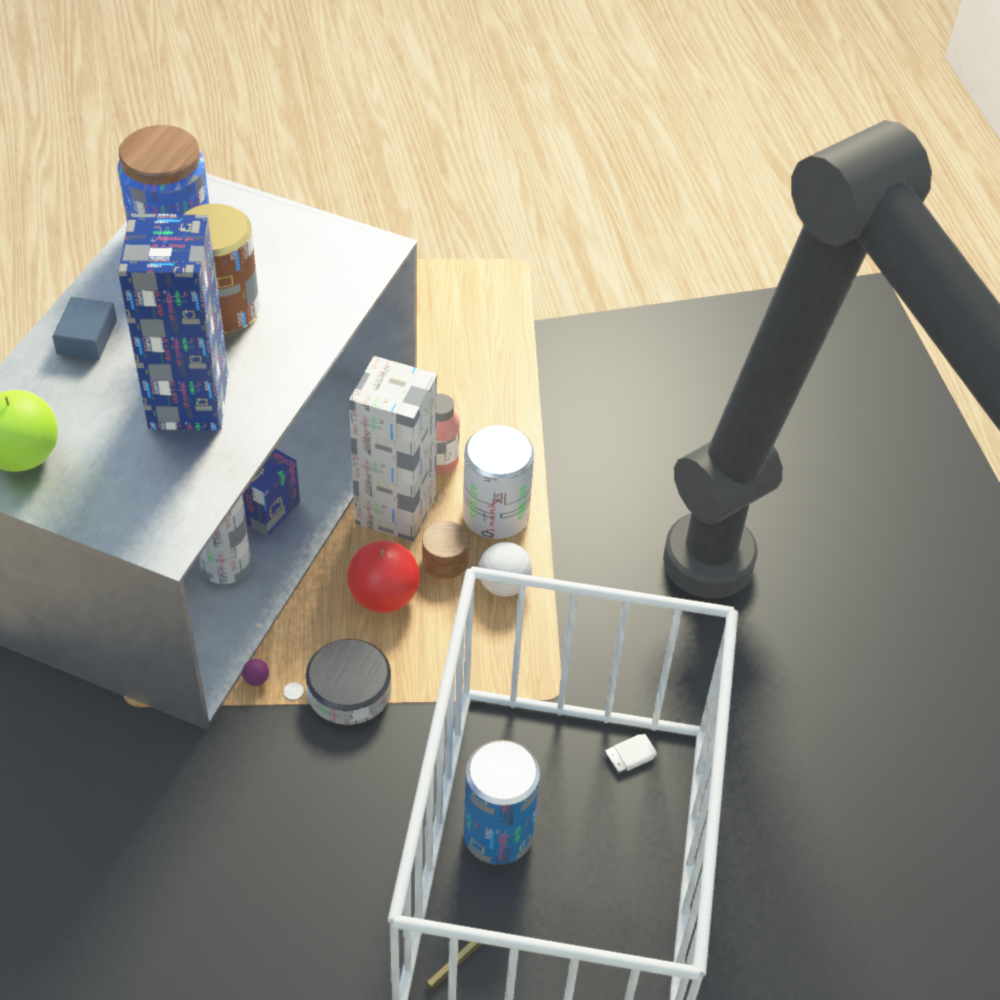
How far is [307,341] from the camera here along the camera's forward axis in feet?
5.335

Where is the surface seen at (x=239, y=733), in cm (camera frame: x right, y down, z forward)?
(-25.7, 23.1, 162.4)

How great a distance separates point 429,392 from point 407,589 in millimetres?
203

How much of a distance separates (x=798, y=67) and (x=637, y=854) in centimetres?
267.6

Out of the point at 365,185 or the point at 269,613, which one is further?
the point at 365,185

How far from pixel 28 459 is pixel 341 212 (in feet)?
6.677

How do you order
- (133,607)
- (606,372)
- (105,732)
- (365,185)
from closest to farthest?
(133,607) < (105,732) < (606,372) < (365,185)

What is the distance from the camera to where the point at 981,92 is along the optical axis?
3.706 meters

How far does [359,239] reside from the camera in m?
1.724

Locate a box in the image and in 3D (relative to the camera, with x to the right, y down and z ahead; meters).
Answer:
(175, 320), at (-0.283, -0.157, 1.435)

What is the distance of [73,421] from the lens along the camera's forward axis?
5.078 ft

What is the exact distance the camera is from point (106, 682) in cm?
164.0

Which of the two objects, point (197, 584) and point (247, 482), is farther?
point (197, 584)

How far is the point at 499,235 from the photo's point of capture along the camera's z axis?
3400 mm

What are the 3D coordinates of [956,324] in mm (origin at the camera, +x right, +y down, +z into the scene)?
(345, -133, 1243)

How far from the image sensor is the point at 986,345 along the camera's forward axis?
123.3cm

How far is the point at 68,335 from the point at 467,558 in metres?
0.472

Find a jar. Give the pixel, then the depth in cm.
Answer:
[161, 171], 160.4 cm

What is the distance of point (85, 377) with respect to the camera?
5.197 feet
